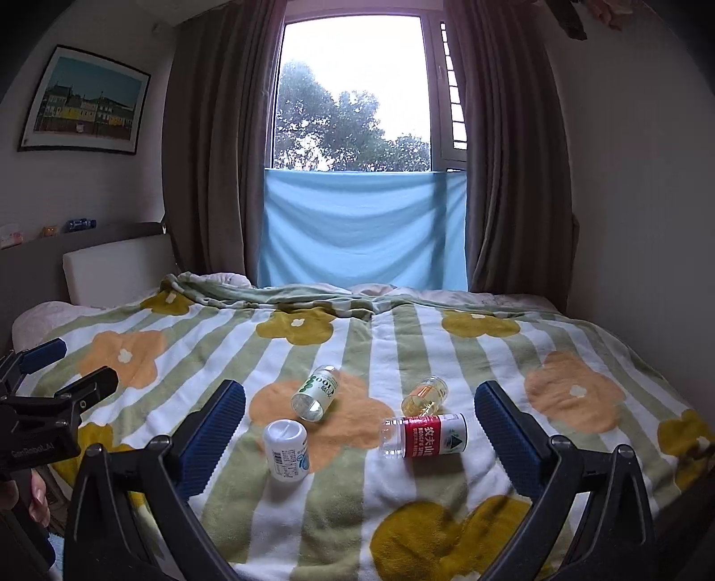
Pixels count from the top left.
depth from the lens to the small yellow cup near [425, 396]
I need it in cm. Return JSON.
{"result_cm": 43.0}

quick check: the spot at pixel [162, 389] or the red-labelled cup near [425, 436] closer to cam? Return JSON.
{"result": "red-labelled cup near [425, 436]"}

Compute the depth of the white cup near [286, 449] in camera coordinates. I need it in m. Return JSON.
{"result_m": 0.309}

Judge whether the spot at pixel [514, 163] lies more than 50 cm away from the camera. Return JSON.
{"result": true}

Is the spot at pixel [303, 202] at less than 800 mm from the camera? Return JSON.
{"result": false}

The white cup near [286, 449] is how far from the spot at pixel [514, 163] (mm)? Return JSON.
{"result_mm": 1376}

